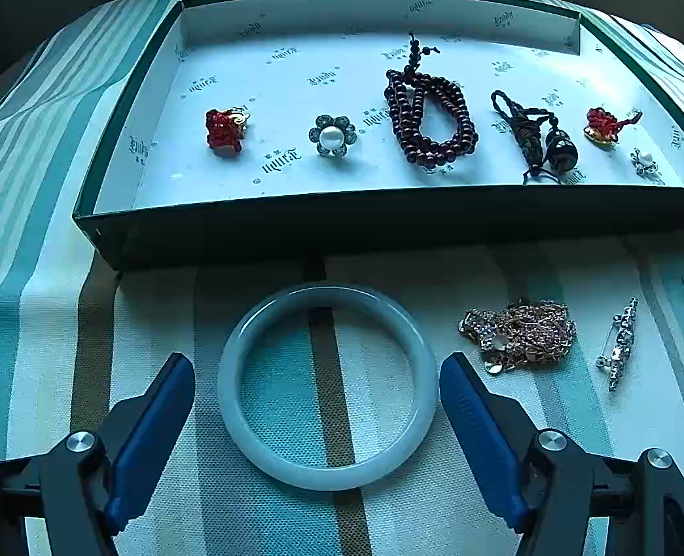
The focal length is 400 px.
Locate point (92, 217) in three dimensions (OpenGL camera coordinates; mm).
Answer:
(-84, 20, -117)

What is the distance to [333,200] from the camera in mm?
124

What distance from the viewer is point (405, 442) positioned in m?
0.112

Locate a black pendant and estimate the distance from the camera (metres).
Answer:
(563, 153), 0.174 metres

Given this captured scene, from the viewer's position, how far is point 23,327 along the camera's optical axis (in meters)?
0.130

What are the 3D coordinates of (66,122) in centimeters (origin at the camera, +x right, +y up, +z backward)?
(-17.9, 10.0, -20.3)

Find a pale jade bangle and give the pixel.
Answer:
(326, 386)

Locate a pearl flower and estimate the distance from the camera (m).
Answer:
[332, 136], 0.172 m

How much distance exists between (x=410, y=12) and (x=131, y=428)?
0.309 meters

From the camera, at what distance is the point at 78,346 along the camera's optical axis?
0.425 ft

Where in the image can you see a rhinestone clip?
(619, 344)

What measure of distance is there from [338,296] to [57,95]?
295 millimetres

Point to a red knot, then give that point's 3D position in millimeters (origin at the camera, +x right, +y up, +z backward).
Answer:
(226, 131), at (-54, 69, -174)

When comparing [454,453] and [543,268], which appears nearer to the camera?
[454,453]

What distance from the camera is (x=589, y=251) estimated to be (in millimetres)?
160

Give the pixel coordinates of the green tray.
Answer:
(383, 221)

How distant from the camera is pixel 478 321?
0.137m

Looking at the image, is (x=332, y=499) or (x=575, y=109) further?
(x=575, y=109)

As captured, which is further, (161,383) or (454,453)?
(454,453)

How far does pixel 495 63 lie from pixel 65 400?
1.032ft

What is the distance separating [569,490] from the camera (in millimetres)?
59

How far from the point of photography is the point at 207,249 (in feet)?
0.463

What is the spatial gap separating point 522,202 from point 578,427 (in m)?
0.085
